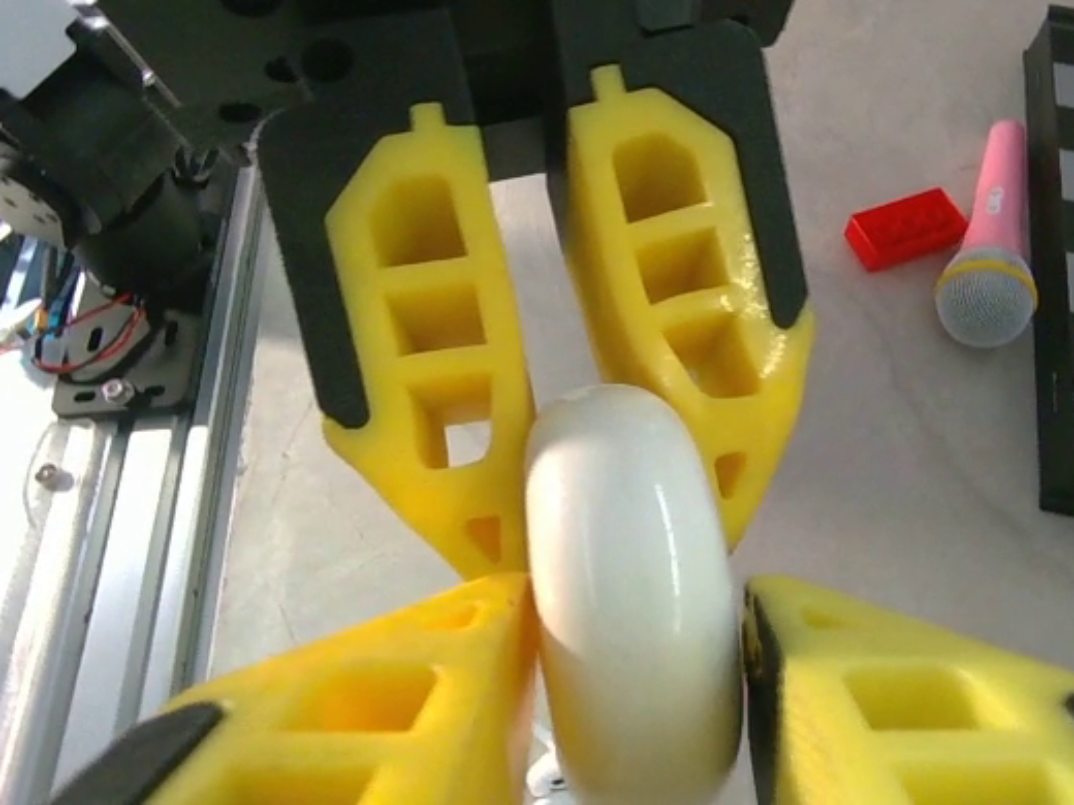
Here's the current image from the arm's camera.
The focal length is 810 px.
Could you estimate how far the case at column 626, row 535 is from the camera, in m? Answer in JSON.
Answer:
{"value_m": 0.077}
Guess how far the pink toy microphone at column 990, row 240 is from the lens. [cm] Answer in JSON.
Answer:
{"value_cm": 45.2}
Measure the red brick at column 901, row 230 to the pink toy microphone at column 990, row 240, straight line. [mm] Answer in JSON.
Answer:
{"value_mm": 49}
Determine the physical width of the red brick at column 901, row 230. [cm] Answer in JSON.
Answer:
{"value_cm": 3.6}
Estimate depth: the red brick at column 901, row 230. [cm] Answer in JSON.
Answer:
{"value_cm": 47.6}
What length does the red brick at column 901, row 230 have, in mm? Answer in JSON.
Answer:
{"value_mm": 70}
